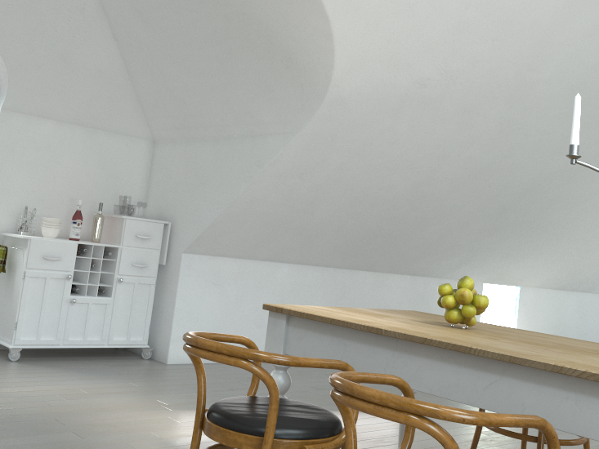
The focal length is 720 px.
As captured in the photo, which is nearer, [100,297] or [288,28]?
[288,28]

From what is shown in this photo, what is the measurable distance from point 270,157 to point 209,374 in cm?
180

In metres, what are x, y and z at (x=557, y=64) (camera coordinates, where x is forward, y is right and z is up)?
(5.38, 1.96, 1.22)

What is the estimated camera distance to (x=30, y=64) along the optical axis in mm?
5496

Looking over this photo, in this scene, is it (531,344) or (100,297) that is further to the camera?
(100,297)

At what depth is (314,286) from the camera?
7.08 m

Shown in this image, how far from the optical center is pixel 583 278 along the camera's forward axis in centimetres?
1013

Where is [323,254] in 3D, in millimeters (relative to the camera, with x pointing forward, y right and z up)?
(6909, 227, -280)

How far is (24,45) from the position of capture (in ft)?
17.6

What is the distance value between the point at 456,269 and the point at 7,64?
522 cm

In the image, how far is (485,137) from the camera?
5982 millimetres

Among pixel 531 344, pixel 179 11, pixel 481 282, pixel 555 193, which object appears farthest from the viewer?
pixel 481 282

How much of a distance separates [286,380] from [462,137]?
342cm

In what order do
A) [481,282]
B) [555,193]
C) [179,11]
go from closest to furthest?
[179,11] < [555,193] < [481,282]

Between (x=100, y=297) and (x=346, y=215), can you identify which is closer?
(x=100, y=297)

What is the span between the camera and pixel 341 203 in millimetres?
6186

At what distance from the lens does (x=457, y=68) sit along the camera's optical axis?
5046 millimetres

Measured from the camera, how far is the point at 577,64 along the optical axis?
546 cm

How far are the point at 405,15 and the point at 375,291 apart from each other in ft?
12.5

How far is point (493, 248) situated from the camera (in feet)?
26.7

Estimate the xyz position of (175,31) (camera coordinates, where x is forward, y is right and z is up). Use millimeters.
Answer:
(5111, -886, 1377)

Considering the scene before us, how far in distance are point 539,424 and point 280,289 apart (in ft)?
16.6

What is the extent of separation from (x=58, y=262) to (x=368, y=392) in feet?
14.2
